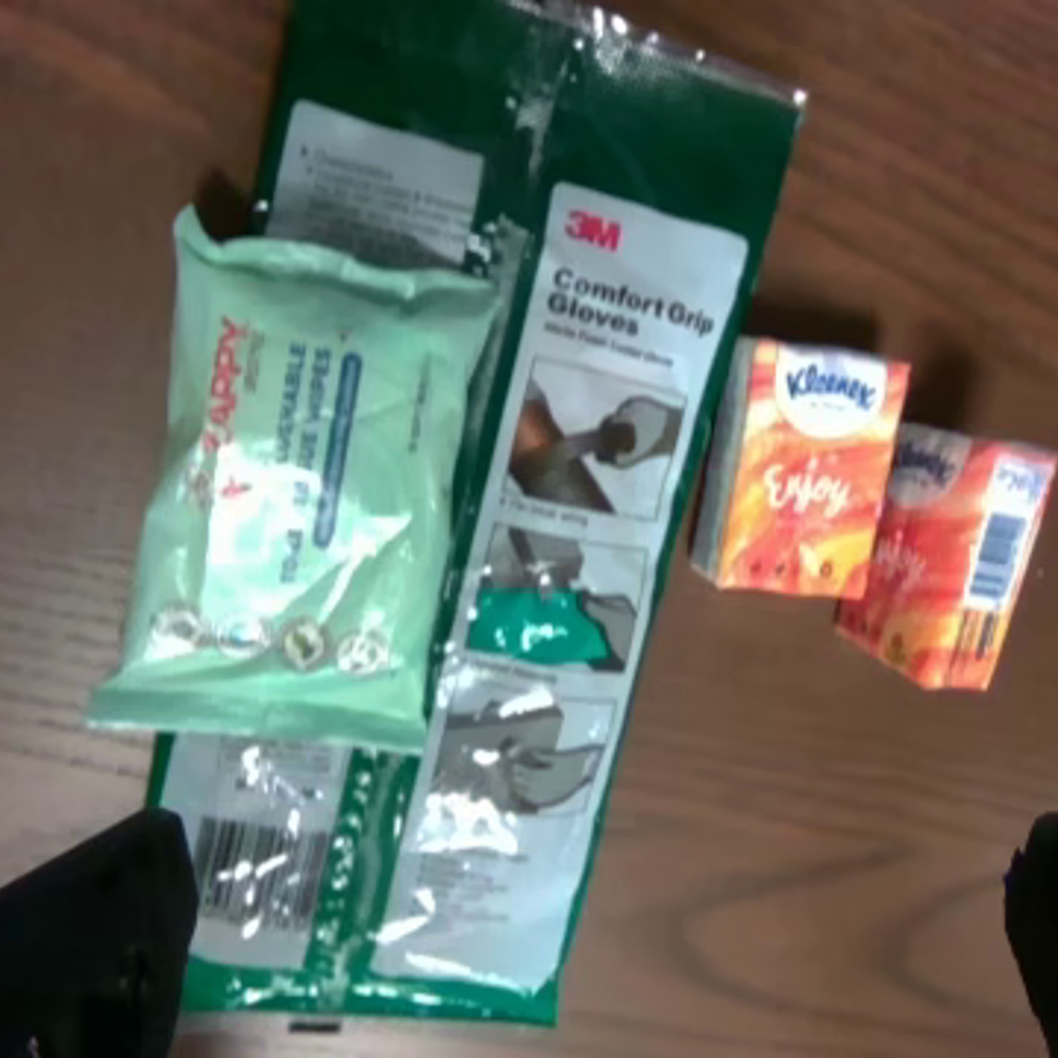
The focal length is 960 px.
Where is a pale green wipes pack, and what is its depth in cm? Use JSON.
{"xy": [324, 357], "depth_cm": 22.6}
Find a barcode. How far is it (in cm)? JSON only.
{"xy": [257, 862], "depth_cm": 27.2}
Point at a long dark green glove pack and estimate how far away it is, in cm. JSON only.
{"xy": [533, 148], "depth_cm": 25.1}
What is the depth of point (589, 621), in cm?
27.9
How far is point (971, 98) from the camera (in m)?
0.297
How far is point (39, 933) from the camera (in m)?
0.073
